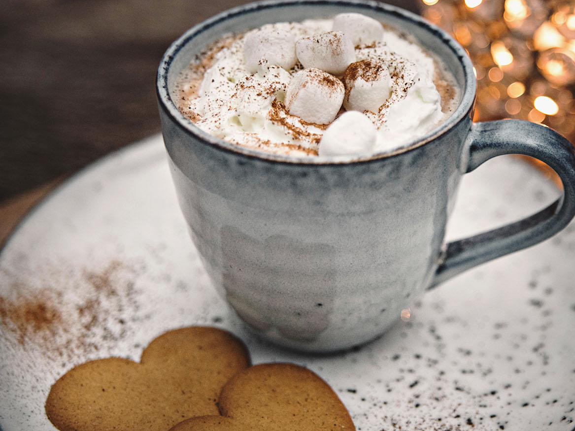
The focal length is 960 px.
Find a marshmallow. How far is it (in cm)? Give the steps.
Location: (326, 52)
Edge pixels: (295, 48), (355, 55)
Span in pixels = √((355 - 295)² + (55 - 48)²) = 60 px
Physical span ≈ 1.7 cm
Distance from the camera = focal length · physical span / span in pixels = 960 · 1.7 / 60 = 27.2 cm
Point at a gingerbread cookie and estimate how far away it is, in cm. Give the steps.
Location: (146, 390)
Edge pixels: (54, 425), (247, 350)
Span in pixels = √((247 - 54)² + (425 - 350)²) = 207 px
Physical span ≈ 5.7 cm
Distance from the camera = focal length · physical span / span in pixels = 960 · 5.7 / 207 = 26.4 cm
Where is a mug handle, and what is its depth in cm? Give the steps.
Location: (530, 225)
Edge pixels: (431, 287), (553, 130)
Span in pixels = √((553 - 431)² + (287 - 130)²) = 199 px
Physical span ≈ 5.5 cm
Distance from the camera = focal length · physical span / span in pixels = 960 · 5.5 / 199 = 26.5 cm
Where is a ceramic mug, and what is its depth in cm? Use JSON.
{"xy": [352, 209], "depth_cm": 24.5}
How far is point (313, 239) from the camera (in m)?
0.249
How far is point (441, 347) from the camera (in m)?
0.291
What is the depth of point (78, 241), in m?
0.315
